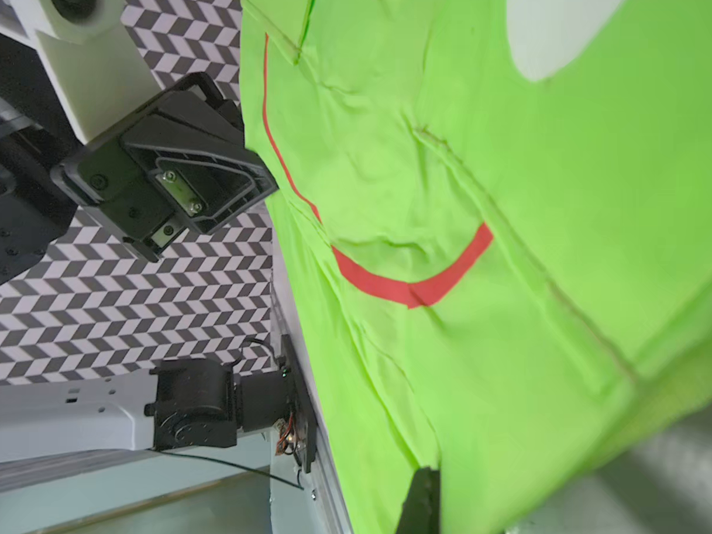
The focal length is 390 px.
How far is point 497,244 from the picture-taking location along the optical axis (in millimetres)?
65

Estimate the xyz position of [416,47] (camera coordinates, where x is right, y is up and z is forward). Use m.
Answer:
(0.015, 0.049, 0.090)

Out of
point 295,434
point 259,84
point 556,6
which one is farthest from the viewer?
point 295,434

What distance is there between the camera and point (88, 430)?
0.418 m

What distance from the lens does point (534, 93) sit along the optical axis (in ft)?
0.196

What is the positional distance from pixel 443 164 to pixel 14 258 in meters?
0.325

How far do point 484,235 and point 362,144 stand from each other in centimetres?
5.6

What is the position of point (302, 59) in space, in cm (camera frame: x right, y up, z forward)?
(-2.0, 7.6, 15.4)

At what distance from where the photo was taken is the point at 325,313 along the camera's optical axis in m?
0.150

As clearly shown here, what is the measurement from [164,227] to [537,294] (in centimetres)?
24.0

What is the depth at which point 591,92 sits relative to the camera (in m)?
0.051

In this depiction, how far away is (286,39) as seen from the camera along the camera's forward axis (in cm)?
16.8

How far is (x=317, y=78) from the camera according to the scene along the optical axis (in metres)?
0.143

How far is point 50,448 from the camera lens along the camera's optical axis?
418 millimetres

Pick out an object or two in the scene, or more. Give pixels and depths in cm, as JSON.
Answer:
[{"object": "green fabric", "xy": [564, 254], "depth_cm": 5.3}]

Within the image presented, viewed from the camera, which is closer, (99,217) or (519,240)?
(519,240)

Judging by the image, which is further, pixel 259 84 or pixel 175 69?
pixel 175 69

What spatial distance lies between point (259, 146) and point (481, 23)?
151 millimetres
